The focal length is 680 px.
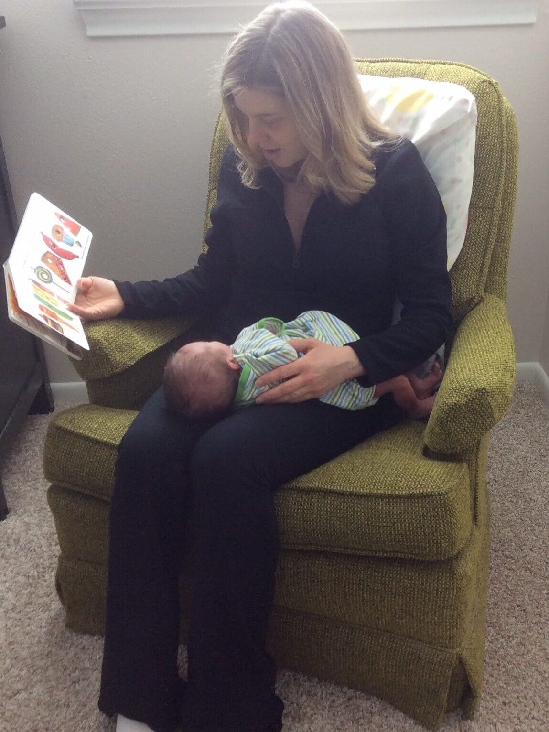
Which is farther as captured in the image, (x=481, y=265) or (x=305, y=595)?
(x=481, y=265)

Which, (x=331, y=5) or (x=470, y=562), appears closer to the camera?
(x=470, y=562)

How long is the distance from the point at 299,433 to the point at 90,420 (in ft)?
1.28

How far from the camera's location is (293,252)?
1.28 meters

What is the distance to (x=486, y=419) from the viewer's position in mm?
1019

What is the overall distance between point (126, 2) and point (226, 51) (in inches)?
25.0

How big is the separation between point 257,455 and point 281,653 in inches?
16.1

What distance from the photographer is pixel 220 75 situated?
3.93 ft

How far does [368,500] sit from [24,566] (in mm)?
886

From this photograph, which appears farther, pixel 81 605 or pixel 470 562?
pixel 81 605

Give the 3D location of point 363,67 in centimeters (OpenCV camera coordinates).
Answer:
(20, -68, 155)

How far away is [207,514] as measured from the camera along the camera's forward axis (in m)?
1.05

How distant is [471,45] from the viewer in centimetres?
172

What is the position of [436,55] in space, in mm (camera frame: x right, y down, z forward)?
(417, -797, 1741)

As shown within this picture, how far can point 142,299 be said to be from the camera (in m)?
1.37

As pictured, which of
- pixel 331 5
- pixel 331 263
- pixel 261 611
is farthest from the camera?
pixel 331 5

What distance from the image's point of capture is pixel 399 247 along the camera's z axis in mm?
1234

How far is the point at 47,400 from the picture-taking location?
2.10m

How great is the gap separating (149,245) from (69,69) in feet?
1.61

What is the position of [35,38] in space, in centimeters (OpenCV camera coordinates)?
(-60, -82, 169)

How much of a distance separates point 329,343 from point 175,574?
48 cm

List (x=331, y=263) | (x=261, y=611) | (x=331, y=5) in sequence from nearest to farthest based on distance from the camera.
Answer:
(x=261, y=611)
(x=331, y=263)
(x=331, y=5)

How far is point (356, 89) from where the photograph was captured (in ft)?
3.94
